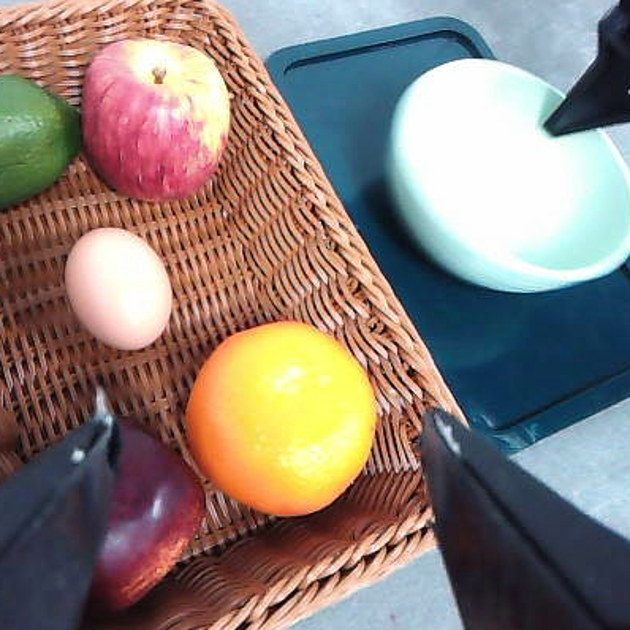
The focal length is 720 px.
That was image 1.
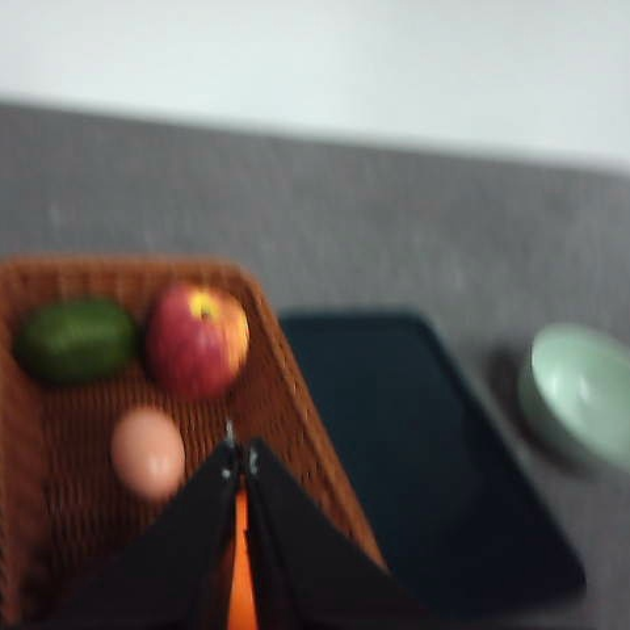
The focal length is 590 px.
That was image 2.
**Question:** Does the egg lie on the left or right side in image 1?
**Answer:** left

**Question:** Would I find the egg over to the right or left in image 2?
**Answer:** left

